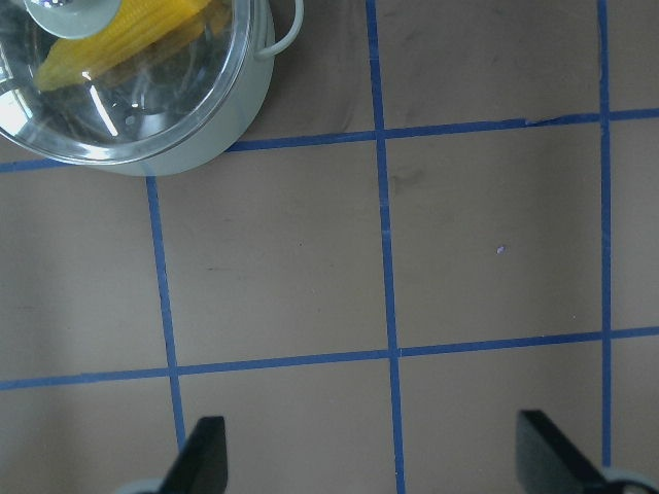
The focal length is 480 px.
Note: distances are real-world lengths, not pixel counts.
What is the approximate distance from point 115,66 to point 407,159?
0.289 m

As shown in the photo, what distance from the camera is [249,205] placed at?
1.643 ft

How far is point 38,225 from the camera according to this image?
19.71 inches

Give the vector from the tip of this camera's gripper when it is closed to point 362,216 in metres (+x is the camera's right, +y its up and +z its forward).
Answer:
(0.018, 0.089, 0.344)

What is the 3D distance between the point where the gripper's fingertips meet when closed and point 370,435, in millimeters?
408

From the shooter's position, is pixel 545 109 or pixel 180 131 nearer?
pixel 180 131

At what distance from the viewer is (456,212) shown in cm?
50.5

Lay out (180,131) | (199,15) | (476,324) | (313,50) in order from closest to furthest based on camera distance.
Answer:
1. (180,131)
2. (199,15)
3. (313,50)
4. (476,324)

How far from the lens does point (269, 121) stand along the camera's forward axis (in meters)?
0.490

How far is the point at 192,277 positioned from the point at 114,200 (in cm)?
11.3

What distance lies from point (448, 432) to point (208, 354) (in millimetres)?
282

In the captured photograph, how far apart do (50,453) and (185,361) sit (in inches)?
7.50

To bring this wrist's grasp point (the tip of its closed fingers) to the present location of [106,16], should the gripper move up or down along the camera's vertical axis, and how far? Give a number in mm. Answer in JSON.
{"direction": "up", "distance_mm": 215}

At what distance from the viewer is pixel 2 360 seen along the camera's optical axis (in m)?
0.519

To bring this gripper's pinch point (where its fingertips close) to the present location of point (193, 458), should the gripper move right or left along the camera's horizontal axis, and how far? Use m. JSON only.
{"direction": "left", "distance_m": 0.046}

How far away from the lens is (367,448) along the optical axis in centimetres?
53.8

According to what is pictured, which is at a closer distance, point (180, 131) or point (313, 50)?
point (180, 131)

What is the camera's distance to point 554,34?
0.482m

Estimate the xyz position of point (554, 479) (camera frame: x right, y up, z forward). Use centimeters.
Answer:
(5.6, -6.0, 12.0)

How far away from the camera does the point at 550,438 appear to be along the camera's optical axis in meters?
0.125

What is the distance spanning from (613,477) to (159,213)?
591 mm

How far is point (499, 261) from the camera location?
512mm

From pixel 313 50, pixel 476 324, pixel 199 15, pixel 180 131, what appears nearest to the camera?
pixel 180 131

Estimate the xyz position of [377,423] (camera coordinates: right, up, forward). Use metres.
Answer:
(0.047, -0.202, 0.534)

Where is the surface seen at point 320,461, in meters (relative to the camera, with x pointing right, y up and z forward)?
(-0.017, -0.247, 0.539)

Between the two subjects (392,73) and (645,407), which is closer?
(392,73)

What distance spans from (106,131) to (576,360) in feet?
1.770
